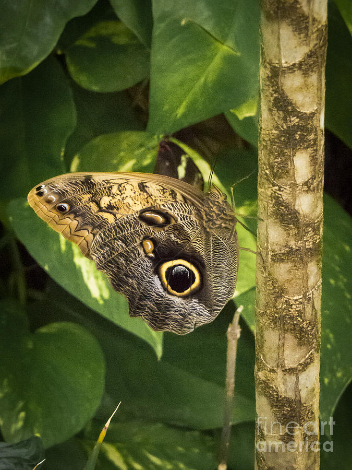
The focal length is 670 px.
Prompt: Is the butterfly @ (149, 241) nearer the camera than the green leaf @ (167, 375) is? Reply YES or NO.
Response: YES

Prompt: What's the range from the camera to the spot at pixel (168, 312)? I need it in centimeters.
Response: 24.6 cm

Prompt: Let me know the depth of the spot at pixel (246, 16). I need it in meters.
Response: 0.246 m

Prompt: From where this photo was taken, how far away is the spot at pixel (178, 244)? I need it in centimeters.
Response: 24.2 cm

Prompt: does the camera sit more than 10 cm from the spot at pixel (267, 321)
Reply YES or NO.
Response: YES

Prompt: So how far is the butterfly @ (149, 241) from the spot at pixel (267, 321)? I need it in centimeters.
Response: 5.5 cm

